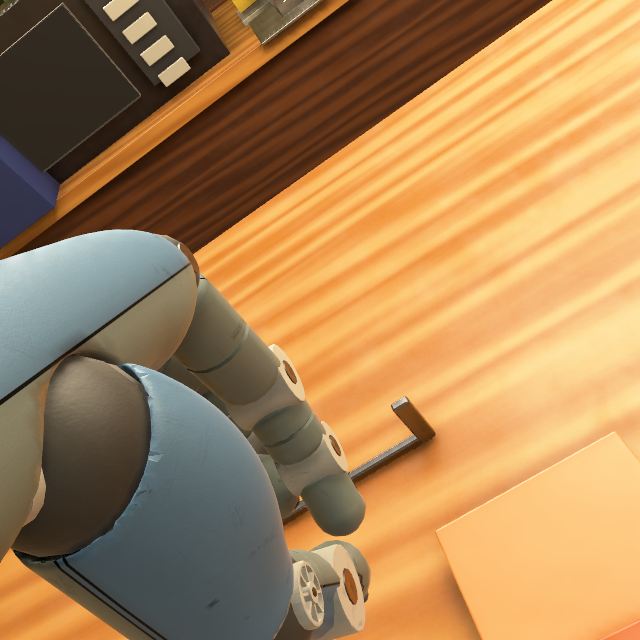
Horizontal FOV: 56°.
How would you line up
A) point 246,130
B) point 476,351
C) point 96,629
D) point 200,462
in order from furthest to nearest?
1. point 246,130
2. point 96,629
3. point 476,351
4. point 200,462

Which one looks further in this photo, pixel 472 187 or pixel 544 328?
pixel 472 187

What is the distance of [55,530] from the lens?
4.14 inches

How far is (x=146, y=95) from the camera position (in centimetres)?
138.4

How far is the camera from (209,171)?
1.478 metres

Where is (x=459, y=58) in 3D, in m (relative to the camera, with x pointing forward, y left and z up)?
(1.454, -0.339, 0.635)

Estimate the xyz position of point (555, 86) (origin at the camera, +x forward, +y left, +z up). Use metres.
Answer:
(0.653, -0.257, 0.255)

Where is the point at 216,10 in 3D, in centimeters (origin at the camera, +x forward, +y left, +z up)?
(170.2, 29.4, 88.0)

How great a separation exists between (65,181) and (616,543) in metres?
1.445

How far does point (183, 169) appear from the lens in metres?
1.459

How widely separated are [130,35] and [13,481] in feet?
4.538

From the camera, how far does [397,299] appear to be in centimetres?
58.1

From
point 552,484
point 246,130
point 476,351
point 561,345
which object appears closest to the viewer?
point 552,484

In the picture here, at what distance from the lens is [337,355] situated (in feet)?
1.895

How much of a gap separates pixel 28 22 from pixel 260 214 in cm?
81.6

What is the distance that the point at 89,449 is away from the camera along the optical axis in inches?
4.14

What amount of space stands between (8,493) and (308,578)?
92mm

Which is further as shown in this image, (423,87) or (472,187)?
(423,87)

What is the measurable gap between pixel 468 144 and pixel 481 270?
200 mm

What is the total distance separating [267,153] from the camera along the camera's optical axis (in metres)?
1.485

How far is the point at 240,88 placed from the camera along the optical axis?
137.5 centimetres

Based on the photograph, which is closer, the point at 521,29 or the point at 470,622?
the point at 470,622

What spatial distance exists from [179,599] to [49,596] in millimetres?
563
